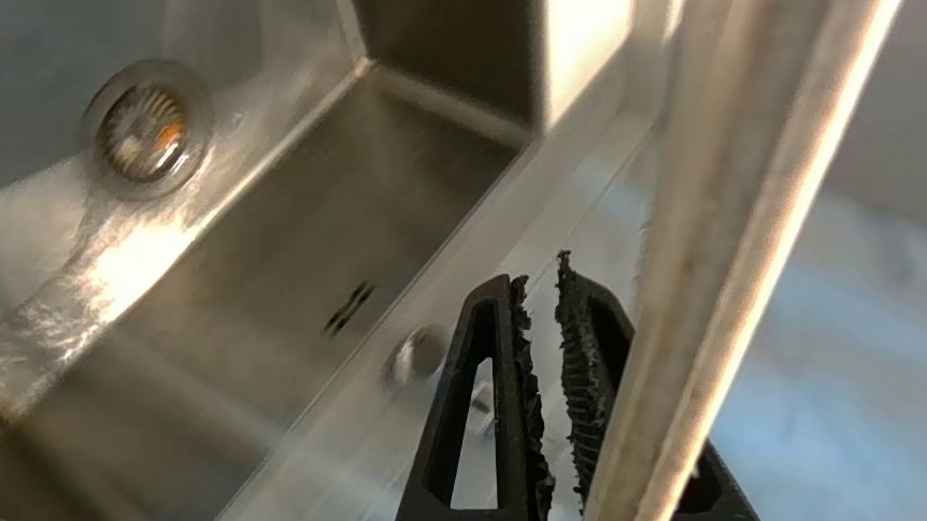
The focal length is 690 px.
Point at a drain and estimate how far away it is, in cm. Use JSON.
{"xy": [147, 115], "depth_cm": 55.1}
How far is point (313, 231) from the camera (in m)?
0.639
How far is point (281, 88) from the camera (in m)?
0.648
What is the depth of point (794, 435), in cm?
61.7
